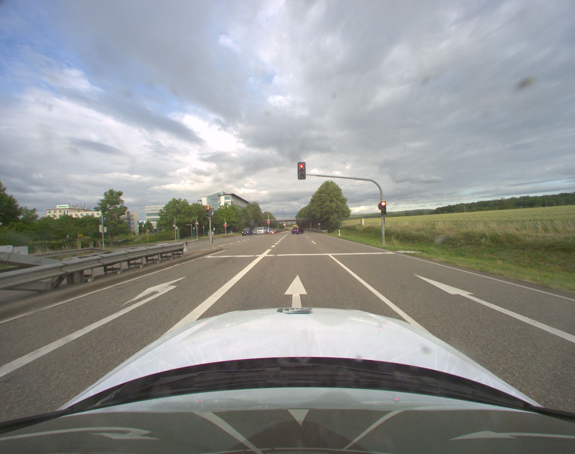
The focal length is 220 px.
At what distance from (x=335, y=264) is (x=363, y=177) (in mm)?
10840

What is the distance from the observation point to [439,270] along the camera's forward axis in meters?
6.98

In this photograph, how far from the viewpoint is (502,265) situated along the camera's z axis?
7590 mm

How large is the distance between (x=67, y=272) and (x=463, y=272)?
1106 cm

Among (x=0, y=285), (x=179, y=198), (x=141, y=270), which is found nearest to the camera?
(x=0, y=285)

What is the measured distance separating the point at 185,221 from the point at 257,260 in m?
51.1

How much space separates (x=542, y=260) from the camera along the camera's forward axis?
8229 millimetres

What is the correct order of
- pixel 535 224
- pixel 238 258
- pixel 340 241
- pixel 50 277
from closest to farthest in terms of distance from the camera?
pixel 50 277 < pixel 238 258 < pixel 535 224 < pixel 340 241

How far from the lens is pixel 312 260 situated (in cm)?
943

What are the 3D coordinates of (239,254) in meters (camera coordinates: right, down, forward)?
(-2.80, 1.59, 12.83)

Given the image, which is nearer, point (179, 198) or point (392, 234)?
point (392, 234)

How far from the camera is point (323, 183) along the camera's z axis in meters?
56.7

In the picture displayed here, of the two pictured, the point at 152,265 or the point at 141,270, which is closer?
the point at 141,270

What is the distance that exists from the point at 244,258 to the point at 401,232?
15.5m

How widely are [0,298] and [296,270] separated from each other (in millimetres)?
7864

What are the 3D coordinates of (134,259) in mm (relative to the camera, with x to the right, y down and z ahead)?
(-5603, 1189, 8064)

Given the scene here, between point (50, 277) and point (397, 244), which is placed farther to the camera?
point (397, 244)

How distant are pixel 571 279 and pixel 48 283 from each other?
42.9 feet

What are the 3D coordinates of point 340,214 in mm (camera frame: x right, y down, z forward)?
(13315, -2965, 53354)

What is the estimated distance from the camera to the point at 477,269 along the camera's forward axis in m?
7.06

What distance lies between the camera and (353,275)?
6.56m

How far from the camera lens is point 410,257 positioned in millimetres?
9774

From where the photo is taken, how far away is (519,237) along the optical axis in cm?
984
